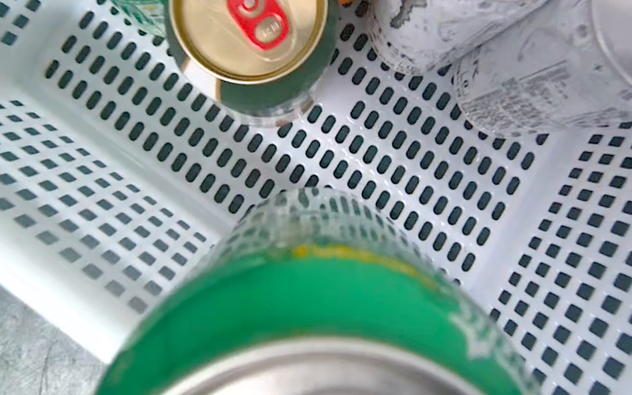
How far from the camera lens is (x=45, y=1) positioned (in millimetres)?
259

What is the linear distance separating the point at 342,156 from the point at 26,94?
0.175m

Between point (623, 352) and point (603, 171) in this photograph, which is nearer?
point (623, 352)

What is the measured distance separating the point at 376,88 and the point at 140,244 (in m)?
0.151

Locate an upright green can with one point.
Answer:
(318,314)

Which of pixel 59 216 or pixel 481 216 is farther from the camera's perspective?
pixel 481 216

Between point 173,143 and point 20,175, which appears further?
point 173,143

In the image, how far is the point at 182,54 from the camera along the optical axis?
0.167 m

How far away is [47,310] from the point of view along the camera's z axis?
0.179 m

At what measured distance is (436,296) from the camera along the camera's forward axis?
0.069 meters

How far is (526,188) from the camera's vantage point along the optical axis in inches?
11.54

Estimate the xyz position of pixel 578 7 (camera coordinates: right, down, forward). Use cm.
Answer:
(7.8, -5.4, 14.9)

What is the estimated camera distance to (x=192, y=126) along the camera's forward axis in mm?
282

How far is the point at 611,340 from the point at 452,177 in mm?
110

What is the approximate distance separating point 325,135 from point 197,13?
13.2cm

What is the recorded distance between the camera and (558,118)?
0.201 metres

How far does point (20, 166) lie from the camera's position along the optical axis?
0.214 meters

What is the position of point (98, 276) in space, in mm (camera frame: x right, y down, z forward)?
(-82, 27, 195)
